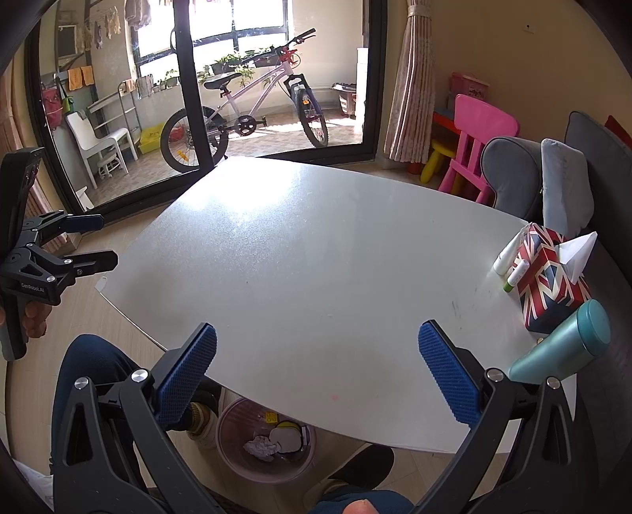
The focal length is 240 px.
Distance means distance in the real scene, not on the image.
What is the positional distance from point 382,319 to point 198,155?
1.392 metres

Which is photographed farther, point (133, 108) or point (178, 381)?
point (133, 108)

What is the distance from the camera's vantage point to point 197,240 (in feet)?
1.381

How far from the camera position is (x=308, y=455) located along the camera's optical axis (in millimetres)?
370

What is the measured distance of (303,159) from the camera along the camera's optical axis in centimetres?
150.0

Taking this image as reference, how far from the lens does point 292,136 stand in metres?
1.954

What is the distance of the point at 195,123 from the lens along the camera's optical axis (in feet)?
3.548

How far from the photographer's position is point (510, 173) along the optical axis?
1.633 feet

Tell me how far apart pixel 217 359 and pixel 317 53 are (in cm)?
261.6

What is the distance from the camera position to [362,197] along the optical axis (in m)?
0.504

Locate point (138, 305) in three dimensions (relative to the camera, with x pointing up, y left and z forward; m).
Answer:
(-0.081, 0.298, 0.320)

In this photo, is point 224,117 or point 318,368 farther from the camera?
point 224,117

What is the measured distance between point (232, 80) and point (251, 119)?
330mm

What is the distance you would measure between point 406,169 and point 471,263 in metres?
1.341

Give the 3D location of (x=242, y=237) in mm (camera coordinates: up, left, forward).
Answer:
(33, 133, 423)

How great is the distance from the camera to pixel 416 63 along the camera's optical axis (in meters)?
0.888

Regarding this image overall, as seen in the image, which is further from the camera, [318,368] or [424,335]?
[318,368]
